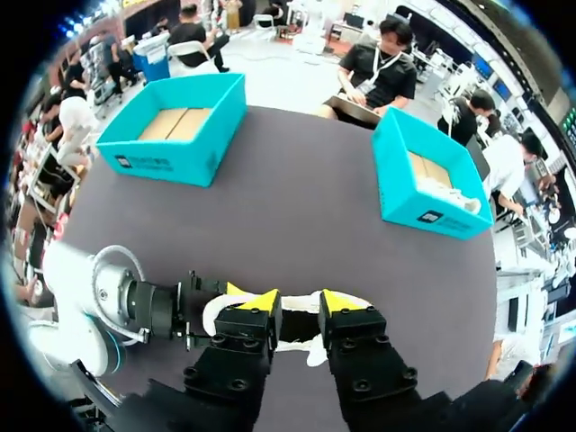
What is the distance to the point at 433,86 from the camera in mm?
2706

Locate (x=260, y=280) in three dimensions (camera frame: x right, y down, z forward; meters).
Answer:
(-0.076, 0.110, 0.336)

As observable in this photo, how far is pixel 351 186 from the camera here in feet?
1.477

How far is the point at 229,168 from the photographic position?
415 mm

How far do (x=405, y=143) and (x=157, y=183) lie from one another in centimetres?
74.7

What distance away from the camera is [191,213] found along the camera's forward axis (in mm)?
359

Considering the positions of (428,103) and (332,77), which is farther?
(428,103)

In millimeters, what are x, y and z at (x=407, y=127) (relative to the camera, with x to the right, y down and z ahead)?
(329, -292, 468)

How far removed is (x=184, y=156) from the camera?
11.45 inches

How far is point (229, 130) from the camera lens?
419 mm

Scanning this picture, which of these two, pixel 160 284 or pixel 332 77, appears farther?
pixel 332 77

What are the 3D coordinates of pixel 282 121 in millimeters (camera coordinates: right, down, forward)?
(-57, -299, 506)

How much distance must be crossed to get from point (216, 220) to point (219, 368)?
0.350 m

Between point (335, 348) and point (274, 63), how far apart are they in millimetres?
3270

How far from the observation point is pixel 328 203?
1.382 feet

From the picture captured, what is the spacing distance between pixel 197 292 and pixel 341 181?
0.406m

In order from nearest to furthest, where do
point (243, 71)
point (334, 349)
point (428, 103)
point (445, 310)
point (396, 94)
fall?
point (334, 349), point (445, 310), point (396, 94), point (243, 71), point (428, 103)

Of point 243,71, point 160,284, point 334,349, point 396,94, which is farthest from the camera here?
point 243,71

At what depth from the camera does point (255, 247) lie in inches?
14.11

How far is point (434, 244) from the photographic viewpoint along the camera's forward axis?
432 mm

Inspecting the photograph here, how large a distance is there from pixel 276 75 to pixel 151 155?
2.482 meters

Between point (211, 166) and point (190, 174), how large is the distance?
0.049 m

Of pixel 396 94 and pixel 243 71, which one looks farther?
pixel 243 71
